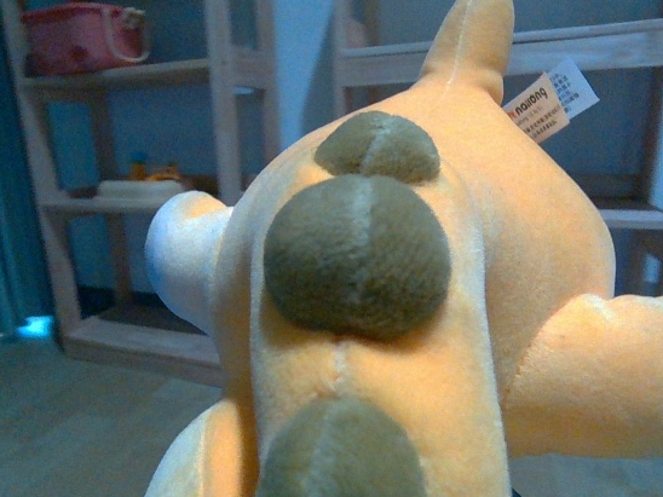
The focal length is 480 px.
the spot at (134, 41) camera range - 110.7 centimetres
the spot at (134, 41) → the spot at (266, 381) length - 123.6 centimetres
the spot at (266, 381) depth - 6.5 centimetres
the spot at (416, 275) to the spot at (656, 381) straight line - 8.0 centimetres
camera-to-spot at (656, 381) distance - 10.6 centimetres
distance the spot at (402, 397) to the spot at (327, 346) - 1.1 centimetres
camera depth of the spot at (416, 275) - 6.1 centimetres
depth at the spot at (344, 207) - 6.3 centimetres
